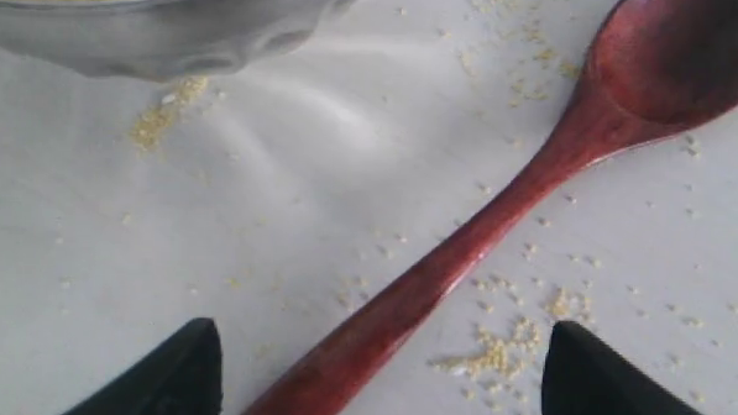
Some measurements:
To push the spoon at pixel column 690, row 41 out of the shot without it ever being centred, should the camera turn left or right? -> Left.
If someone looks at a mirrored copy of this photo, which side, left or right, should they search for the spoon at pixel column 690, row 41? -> Left.
